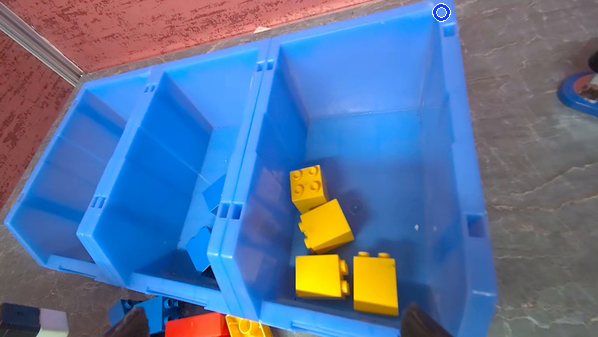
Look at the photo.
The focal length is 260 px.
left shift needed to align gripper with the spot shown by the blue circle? no
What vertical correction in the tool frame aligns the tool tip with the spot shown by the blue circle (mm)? 106 mm up
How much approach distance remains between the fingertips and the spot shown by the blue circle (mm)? around 167 mm
